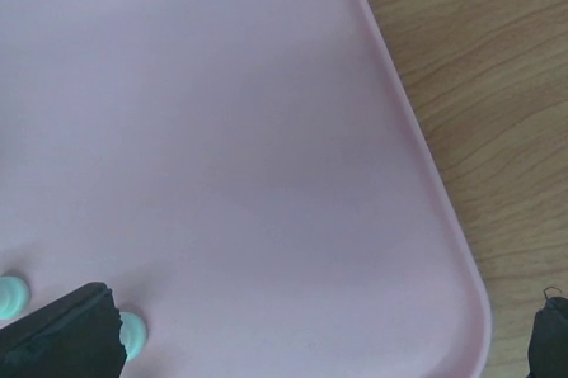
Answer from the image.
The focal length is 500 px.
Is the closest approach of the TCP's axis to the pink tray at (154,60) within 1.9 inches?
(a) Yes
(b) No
(b) No

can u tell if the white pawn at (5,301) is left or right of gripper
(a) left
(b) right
(a) left

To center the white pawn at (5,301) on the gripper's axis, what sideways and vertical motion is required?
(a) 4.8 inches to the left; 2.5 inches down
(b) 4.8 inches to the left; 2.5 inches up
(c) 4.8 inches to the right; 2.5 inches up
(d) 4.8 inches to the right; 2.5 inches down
(a) 4.8 inches to the left; 2.5 inches down

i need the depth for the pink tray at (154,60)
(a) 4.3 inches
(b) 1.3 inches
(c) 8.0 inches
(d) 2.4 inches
(c) 8.0 inches

